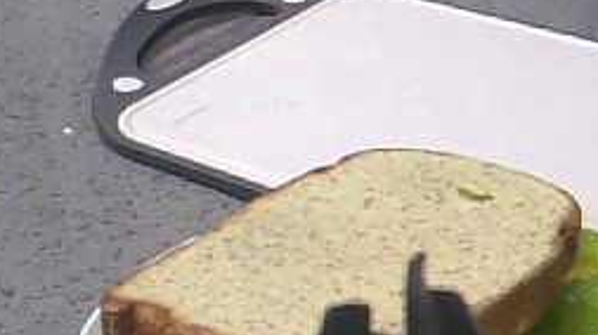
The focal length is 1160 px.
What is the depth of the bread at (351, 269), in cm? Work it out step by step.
Real span ≈ 15.9 cm
Endpoints: (105, 330), (580, 213)
Span in pixels = √((580 - 105)² + (330 - 213)²) = 489 px
Depth = focal length · real span / span in pixels = 1160 · 15.9 / 489 = 37.7 cm
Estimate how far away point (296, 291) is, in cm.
35.7
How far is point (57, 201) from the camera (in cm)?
51.6
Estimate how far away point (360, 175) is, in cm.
42.8
